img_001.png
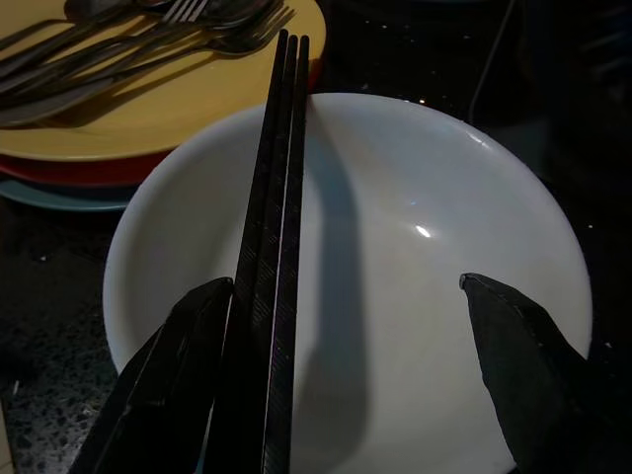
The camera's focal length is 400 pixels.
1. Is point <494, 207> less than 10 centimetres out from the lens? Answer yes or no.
no
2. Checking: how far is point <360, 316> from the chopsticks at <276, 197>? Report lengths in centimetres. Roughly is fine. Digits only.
7
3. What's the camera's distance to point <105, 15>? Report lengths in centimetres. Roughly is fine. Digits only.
25
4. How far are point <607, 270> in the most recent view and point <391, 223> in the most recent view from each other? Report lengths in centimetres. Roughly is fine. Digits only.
10
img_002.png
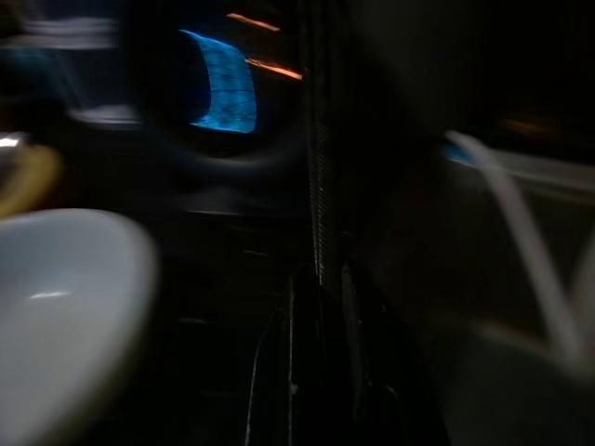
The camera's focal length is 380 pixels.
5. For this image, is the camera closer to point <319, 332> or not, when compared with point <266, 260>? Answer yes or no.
yes
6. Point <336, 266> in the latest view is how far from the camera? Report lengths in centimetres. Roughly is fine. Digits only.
9
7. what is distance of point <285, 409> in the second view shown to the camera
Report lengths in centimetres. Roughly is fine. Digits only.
6
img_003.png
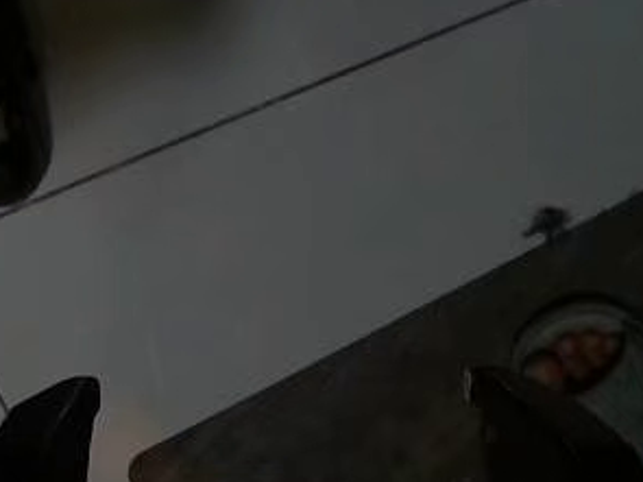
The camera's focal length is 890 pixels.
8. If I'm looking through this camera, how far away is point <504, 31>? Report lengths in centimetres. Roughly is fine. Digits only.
62
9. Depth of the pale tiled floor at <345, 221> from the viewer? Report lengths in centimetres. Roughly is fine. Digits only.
63
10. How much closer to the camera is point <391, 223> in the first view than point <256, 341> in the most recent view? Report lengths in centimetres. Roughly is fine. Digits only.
46
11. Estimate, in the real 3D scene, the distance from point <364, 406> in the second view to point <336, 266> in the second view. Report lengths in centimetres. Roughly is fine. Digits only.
4
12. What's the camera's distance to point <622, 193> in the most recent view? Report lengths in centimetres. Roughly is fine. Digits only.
69
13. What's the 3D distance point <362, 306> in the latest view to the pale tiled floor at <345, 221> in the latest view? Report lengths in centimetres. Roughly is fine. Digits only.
7
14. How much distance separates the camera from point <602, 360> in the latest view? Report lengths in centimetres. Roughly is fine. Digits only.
71
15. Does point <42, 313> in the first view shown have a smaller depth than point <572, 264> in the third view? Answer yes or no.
yes
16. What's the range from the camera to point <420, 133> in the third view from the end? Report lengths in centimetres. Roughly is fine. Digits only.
17
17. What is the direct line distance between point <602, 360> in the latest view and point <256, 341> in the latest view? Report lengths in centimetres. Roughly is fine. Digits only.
27
